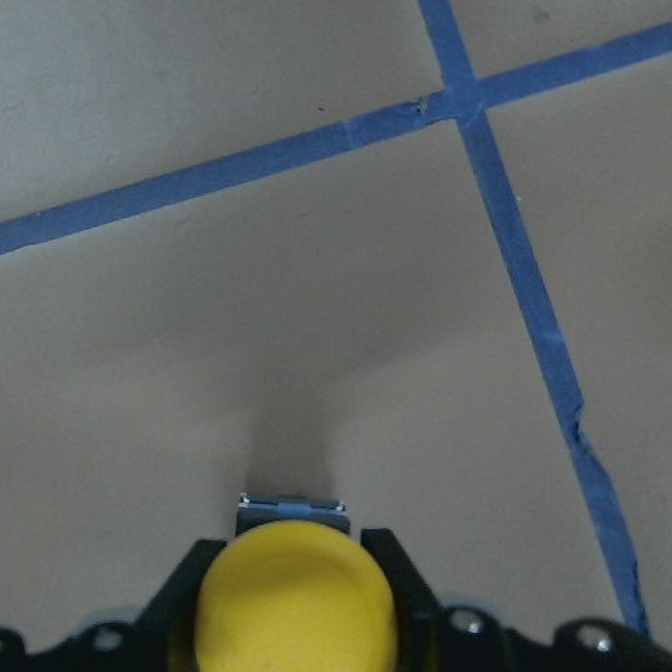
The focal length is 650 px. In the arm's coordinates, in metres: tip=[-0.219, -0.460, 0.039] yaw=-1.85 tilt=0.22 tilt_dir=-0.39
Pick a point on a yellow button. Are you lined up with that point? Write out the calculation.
Yellow button: at (296, 595)
Spot straight below the gripper: (288, 570)
Gap right in the picture ≈ -0.002 m
Gap up in the picture ≈ 0.002 m
Picture right, in the arm's axes = (cos(yaw), sin(yaw)) = (cos(-1.85), sin(-1.85)) = (-0.276, -0.961)
Picture up, in the arm's axes = (-sin(yaw), cos(yaw)) = (0.961, -0.276)
Move = gap right * picture right + gap up * picture up = -0.002 * (-0.276, -0.961) + 0.002 * (0.961, -0.276) = (0.002, 0.001) m
Goal = tip + move = (-0.219, -0.460) + (0.002, 0.001) = (-0.217, -0.459) m
Distance to move = sqrt(0.002^2 + 0.001^2) = 0.002 m
Lined up (within 0.02 m)? 0.002 < 0.02, so yes
